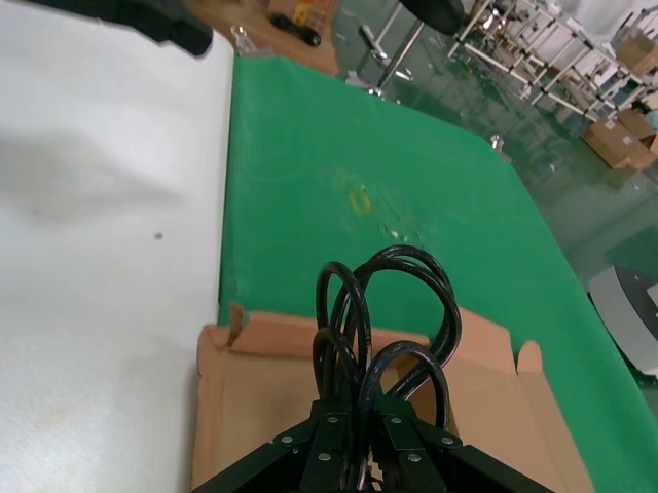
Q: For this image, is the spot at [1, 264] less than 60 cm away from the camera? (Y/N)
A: Y
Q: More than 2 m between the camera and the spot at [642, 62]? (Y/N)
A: Y
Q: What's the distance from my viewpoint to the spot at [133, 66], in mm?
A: The range from the camera to the spot at [133, 66] is 493 mm.
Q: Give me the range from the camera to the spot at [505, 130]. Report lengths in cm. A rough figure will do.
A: Seen from the camera, the spot at [505, 130] lies at a depth of 344 cm.
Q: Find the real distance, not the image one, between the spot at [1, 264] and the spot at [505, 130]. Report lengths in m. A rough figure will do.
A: Taking depth into account, the spot at [1, 264] and the spot at [505, 130] are 3.74 m apart.
